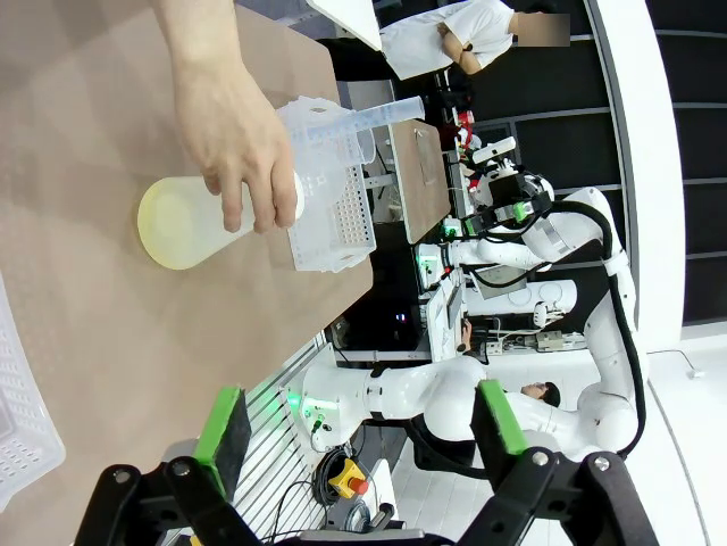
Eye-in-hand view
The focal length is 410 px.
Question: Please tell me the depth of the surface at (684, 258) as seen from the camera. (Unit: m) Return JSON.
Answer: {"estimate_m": 3.46}

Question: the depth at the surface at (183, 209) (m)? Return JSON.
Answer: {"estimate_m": 0.45}

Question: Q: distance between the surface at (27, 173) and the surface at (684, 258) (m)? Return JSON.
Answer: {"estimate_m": 4.92}

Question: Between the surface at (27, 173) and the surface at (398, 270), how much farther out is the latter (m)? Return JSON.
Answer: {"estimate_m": 1.69}

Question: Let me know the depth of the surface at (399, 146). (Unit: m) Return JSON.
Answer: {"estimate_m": 1.76}

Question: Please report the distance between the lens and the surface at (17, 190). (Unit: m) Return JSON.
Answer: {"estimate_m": 0.26}

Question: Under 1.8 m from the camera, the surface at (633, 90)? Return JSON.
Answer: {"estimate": false}

